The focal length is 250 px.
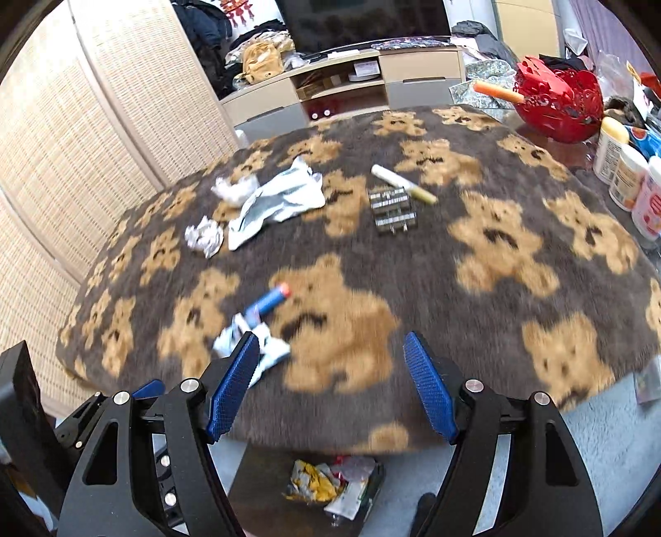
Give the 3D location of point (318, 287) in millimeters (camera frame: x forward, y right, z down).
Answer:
(220, -9, 14)

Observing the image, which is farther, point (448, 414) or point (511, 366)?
point (511, 366)

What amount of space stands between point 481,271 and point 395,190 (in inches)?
4.84

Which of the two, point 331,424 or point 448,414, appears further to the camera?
point 331,424

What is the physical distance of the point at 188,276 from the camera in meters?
0.290

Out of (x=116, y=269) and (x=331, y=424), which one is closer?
(x=331, y=424)

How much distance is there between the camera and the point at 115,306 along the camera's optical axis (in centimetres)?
31.7

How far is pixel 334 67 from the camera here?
3.877 feet

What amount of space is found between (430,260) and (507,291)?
0.233ft

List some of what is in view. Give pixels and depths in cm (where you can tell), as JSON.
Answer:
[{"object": "silver blister pack", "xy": [391, 211], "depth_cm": 23.9}, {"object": "red basket", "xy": [558, 103]}, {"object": "white stick", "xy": [403, 184], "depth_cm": 25.8}, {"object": "wicker screen", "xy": [83, 136]}]

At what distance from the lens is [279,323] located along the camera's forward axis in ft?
0.686

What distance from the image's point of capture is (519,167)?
9.38 inches

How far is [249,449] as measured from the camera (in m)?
0.287

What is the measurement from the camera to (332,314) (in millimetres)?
200

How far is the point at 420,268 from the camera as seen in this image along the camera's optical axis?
0.655 ft

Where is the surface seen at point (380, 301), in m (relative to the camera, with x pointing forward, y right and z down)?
(0.194, 0.040, 0.023)

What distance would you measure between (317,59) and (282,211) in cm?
154.6

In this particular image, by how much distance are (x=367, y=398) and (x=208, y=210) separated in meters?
0.373
